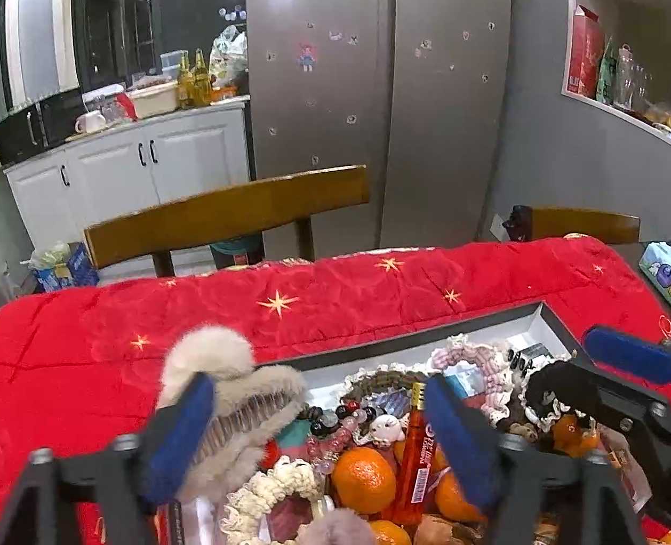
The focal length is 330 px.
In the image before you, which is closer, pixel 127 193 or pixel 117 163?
pixel 117 163

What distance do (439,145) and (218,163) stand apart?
0.907m

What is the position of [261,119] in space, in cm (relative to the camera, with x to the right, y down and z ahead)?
(-21.5, -46.2, 88.7)

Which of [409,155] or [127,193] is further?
[127,193]

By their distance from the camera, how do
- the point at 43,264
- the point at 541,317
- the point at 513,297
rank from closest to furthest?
the point at 541,317, the point at 513,297, the point at 43,264

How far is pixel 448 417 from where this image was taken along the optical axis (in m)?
0.087

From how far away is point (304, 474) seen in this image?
0.487 ft

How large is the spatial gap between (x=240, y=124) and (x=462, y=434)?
4.598ft

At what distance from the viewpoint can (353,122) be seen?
0.950 meters

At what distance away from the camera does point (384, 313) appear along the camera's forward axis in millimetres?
290

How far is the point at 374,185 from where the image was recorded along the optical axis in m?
1.101

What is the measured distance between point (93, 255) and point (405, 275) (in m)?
0.434

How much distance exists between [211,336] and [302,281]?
16.1 cm

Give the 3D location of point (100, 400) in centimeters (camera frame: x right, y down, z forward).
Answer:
(-18.8, 10.1, 19.6)

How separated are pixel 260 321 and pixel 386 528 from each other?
0.196 meters

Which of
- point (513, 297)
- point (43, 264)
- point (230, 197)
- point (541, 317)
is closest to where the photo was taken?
point (541, 317)

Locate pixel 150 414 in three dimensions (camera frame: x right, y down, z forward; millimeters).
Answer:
(-136, 104, 196)

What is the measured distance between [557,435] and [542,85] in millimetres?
1147

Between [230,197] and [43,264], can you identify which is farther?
[43,264]

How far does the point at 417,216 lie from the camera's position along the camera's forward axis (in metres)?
1.201

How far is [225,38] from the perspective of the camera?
3.619ft

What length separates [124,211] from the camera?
4.270 feet

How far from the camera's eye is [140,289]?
30.6 centimetres
